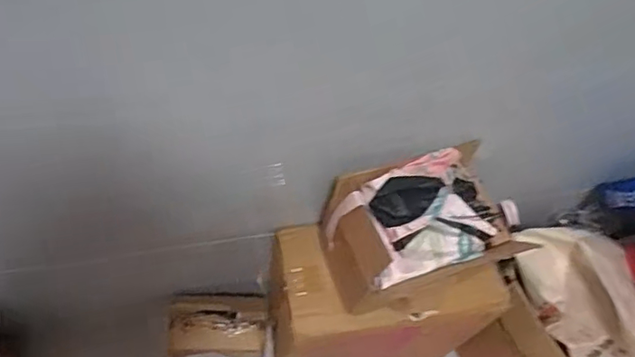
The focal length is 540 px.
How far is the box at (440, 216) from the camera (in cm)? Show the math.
Opposite edges: (337, 288), (504, 204)
Actual span ≈ 26.7 cm
Span in pixels = √((504 − 337)² + (288 − 204)²) = 187 px
Depth = focal length × actual span / span in pixels = 540 × 26.7 / 187 = 77.1 cm
